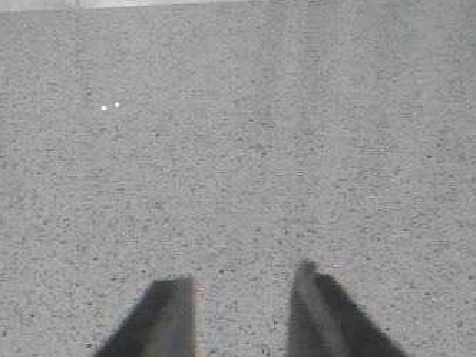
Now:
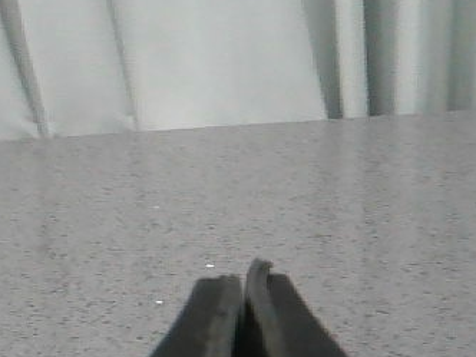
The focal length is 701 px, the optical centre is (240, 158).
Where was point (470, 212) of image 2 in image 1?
[398, 121]
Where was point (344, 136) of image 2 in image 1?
[287, 23]
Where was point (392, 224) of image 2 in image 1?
[326, 133]
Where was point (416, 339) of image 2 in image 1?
[339, 260]
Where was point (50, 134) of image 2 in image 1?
out of view
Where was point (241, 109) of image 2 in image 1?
out of view
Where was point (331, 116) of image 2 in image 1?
out of view
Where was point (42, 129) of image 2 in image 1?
out of view
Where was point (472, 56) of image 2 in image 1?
out of view
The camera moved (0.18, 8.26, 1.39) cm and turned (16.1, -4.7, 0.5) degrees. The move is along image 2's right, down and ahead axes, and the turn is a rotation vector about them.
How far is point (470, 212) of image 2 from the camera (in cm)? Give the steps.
Same point in image 1: (398, 121)
Lens distortion: small
Without the rotation = (398, 121) rotated by (-16.1, 4.7, -0.5) degrees = (465, 321)
Parallax in y = 321 − 212 = 109 px
Pixels from centre = 321 − 158 = 163 px
Depth = (focal length × move down − pixels from centre × move ahead) ÷ parallax = (701 × 8.26 − 163 × 1.39) ÷ 109 = (5790.26 − 226.57) ÷ 109 = 5563.69 ÷ 109 = 51.0 cm
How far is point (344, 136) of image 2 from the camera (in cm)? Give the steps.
Same point in image 1: (287, 23)
Lens distortion: small
Without the rotation = (287, 23) rotated by (-16.1, 4.7, -0.5) degrees = (344, 221)
Parallax in y = 221 − 136 = 85 px
Pixels from centre = 221 − 158 = 63 px
Depth = (focal length × move down − pixels from centre × move ahead) ÷ parallax = (701 × 8.26 − 63 × 1.39) ÷ 85 = (5790.26 − 87.57) ÷ 85 = 5702.69 ÷ 85 = 67.1 cm
